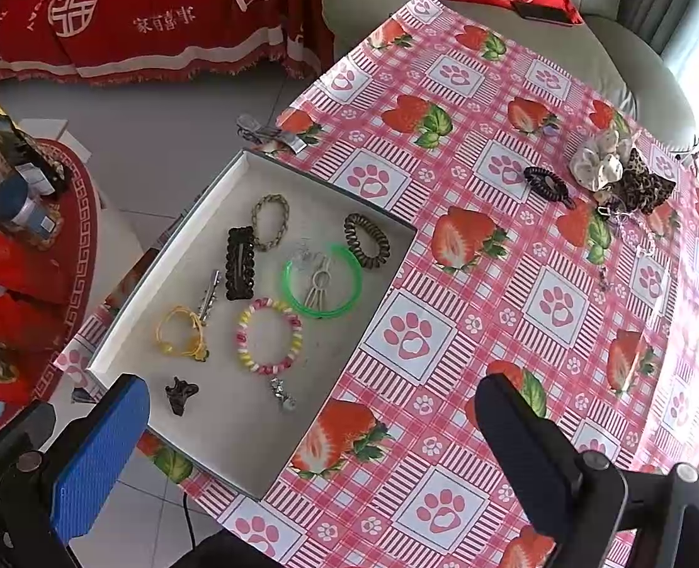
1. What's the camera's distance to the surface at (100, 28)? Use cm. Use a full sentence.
The surface at (100, 28) lies at roughly 84.7 centimetres from the camera.
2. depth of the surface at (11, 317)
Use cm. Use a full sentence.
The surface at (11, 317) appears at a camera distance of 38.9 centimetres.
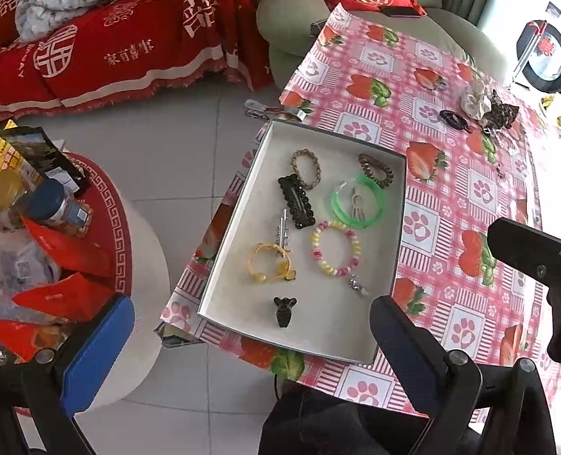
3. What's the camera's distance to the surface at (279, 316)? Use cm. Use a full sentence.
The surface at (279, 316) lies at roughly 31.4 centimetres from the camera.
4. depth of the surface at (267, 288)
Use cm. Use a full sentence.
The surface at (267, 288) appears at a camera distance of 33.5 centimetres.
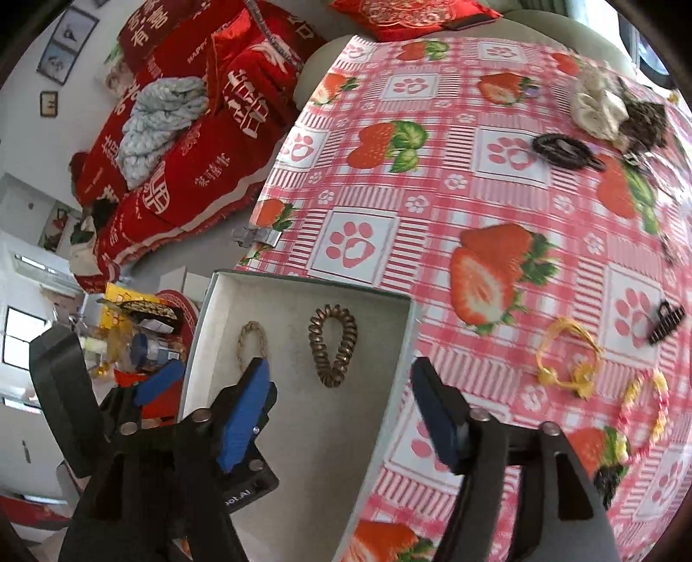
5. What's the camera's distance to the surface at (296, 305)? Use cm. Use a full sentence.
The surface at (296, 305) lies at roughly 23.4 centimetres from the camera.
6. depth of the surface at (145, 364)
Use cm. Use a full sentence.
The surface at (145, 364) appears at a camera distance of 52.1 centimetres.
